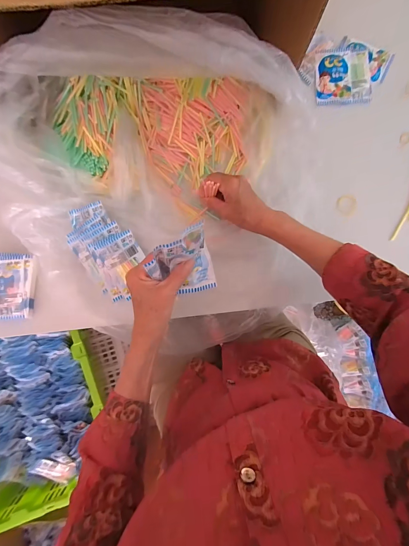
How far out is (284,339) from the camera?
1.733ft

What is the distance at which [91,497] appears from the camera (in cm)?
29.6

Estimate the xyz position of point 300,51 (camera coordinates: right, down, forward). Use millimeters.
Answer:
(124, -288, 342)

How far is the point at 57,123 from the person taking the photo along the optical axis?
17.37 inches

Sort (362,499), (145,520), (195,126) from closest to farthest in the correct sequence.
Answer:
1. (362,499)
2. (145,520)
3. (195,126)

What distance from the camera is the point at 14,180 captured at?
371 mm

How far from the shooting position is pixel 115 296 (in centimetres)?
44.6

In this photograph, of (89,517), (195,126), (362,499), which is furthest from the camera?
(195,126)

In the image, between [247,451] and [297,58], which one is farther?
[297,58]

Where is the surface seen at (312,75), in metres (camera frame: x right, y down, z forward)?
(0.206, -0.377, 0.502)

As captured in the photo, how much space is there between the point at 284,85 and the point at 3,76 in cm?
34.2

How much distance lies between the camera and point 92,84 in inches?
16.42

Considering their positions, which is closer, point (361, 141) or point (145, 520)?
point (145, 520)

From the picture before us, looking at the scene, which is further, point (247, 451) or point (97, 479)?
point (97, 479)

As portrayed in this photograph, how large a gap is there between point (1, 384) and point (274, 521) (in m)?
0.75

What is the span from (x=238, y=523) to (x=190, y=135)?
518 mm

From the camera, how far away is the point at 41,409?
60.0 cm

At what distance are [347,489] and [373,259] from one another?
244 mm

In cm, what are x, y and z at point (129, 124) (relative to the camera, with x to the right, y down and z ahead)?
(-11.8, -23.2, 41.2)

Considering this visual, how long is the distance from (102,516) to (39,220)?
0.38 meters

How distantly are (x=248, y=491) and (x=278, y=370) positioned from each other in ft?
0.75

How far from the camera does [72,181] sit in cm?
42.0

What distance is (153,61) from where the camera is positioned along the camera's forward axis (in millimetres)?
329
